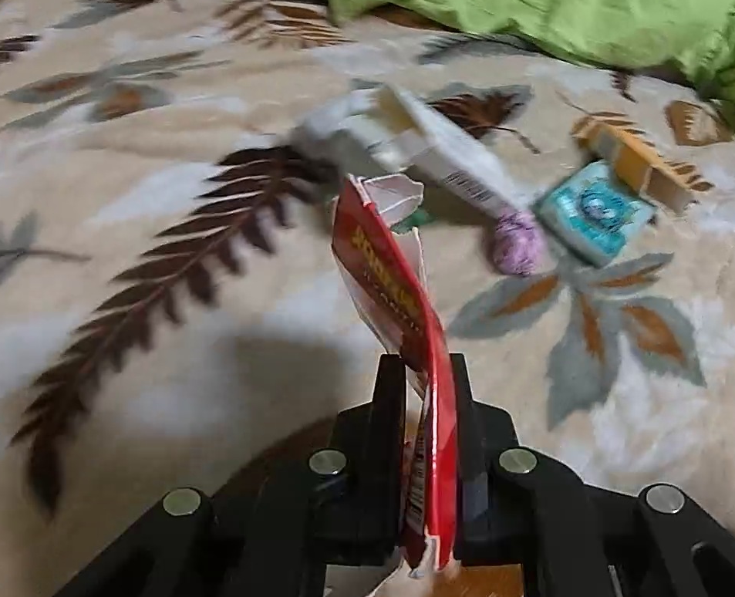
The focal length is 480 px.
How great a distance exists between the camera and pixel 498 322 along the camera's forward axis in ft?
0.744

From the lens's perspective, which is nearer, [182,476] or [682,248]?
[182,476]

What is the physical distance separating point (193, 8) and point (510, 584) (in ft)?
1.610

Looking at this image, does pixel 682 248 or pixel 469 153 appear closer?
pixel 469 153

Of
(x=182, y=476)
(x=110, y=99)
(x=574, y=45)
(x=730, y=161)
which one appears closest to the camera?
(x=182, y=476)

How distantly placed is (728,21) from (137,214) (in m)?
0.762

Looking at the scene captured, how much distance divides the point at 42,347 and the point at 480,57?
0.430 meters

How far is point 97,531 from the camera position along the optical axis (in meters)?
0.135

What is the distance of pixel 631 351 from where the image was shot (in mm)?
227

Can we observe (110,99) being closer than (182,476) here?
No

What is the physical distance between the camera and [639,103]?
0.426 m

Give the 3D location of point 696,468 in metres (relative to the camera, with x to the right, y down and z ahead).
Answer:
(0.157, 0.090, 0.182)

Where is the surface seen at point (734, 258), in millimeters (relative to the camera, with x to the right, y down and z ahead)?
(283, -23, 287)

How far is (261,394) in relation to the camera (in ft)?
0.603

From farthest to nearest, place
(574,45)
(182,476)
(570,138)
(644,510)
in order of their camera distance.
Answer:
(574,45), (570,138), (182,476), (644,510)

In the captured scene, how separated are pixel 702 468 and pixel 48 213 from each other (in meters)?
0.363

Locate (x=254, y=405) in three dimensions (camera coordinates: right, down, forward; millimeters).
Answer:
(-45, 42, 181)

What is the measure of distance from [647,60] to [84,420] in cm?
64.9

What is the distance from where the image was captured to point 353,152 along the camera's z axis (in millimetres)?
214

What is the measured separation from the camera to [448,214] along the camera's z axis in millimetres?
266

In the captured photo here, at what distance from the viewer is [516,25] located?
1.481ft

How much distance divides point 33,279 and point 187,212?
89 mm

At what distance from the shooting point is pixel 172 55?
0.321 meters
